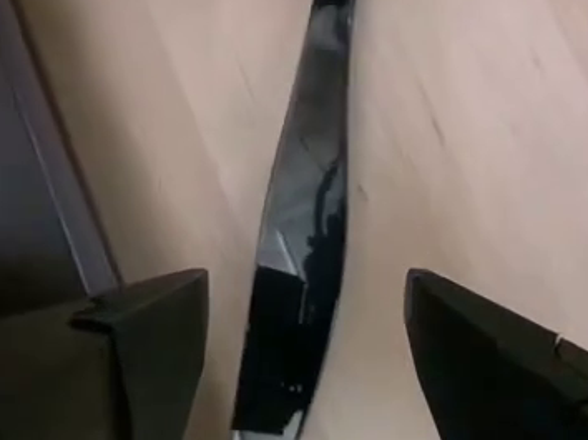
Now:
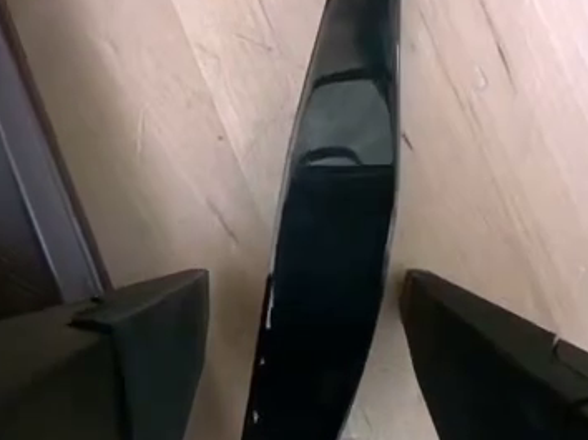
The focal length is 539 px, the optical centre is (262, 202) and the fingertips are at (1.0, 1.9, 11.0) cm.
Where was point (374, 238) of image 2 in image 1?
[332, 267]
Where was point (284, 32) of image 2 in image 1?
[265, 110]
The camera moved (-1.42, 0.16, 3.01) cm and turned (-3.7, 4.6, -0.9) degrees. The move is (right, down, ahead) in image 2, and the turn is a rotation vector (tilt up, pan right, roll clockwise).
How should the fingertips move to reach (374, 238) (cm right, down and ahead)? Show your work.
Match in image 1: (332, 267)
Lens distortion: small
With the camera's turn undone = (332, 267) rotated by (3.7, -4.6, 0.9) degrees = (287, 232)
Parallax in x = 287 − 374 = -87 px
Pixels from centre = 287 − 262 = 25 px
Depth = (focal length × move right − pixels from centre × move ahead) ÷ parallax = (539 × (-1.42) − 25 × 3.01) ÷ (-87) = (-765.38 − 75.25) ÷ (-87) = -840.63 ÷ (-87) = 9.7 cm
Right of the camera = (x − centre x) × depth ÷ focal length = (374 − 262) × 9.7 ÷ 539 = 2.0 cm
Down from the camera = (y − centre y) × depth ÷ focal length = (238 − 202) × 9.7 ÷ 539 = 0.6 cm
From the fingertips = (right, down, depth) − fingertips = (2.0, 0.6, 9.7) − (1.0, 1.9, 11.0) = (1.0, -1.3, -1.3) cm
Would closing now pinch that exact spot? maybe
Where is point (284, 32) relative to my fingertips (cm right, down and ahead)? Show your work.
Match in image 1: (265, 110)
Lens distortion: small
With the camera's turn undone = (265, 110) rotated by (3.7, -4.6, 0.9) degrees = (223, 73)
Parallax in x = 223 − 284 = -61 px
Pixels from centre = 223 − 262 = -39 px
Depth = (focal length × move right − pixels from centre × move ahead) ÷ parallax = (539 × (-1.42) − (-39) × 3.01) ÷ (-61) = (-765.38 − (-117.39)) ÷ (-61) = -647.99 ÷ (-61) = 10.6 cm
Right of the camera = (x − centre x) × depth ÷ focal length = (284 − 262) × 10.6 ÷ 539 = 0.4 cm
Down from the camera = (y − centre y) × depth ÷ focal length = (32 − 202) × 10.6 ÷ 539 = -3.3 cm
From the fingertips = (right, down, depth) − fingertips = (0.4, -3.3, 10.6) − (1.0, 1.9, 11.0) = (-0.6, -5.2, -0.4) cm
Would closing now pinch that exact spot? no
